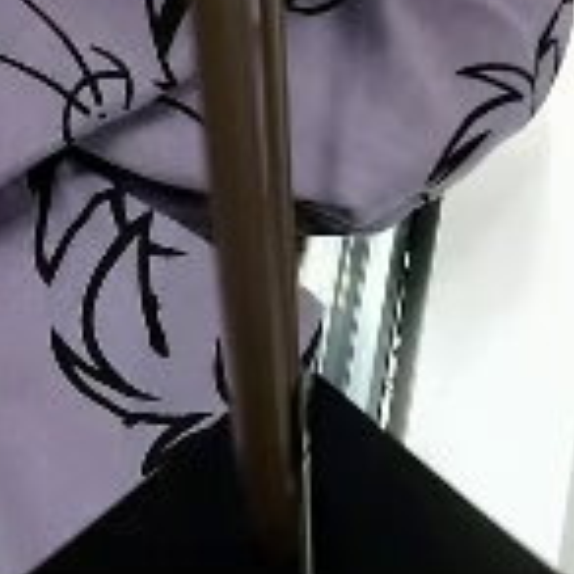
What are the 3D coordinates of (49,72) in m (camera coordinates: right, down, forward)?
(-0.049, -0.044, 0.192)

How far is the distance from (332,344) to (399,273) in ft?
0.103

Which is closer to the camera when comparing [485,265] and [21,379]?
[21,379]

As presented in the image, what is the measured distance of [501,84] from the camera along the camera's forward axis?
0.745 ft

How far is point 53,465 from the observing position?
0.708 feet

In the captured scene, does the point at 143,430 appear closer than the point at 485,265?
Yes

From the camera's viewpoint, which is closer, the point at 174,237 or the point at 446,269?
the point at 174,237

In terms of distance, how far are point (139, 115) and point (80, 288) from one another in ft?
0.133

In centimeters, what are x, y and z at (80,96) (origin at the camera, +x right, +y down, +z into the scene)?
(-4.2, -3.9, 19.2)

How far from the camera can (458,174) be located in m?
0.222

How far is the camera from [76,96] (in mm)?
192

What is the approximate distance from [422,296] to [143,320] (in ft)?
0.389

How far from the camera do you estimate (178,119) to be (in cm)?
20.1

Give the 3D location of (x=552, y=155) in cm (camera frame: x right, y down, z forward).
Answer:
(8.8, -4.4, 31.3)

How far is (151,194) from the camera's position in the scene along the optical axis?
0.685ft

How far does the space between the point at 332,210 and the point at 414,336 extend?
4.18 inches

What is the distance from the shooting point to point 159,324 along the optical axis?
8.29 inches

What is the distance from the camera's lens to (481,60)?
0.734 feet

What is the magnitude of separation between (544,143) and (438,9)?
107 millimetres

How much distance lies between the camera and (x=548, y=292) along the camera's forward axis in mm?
312
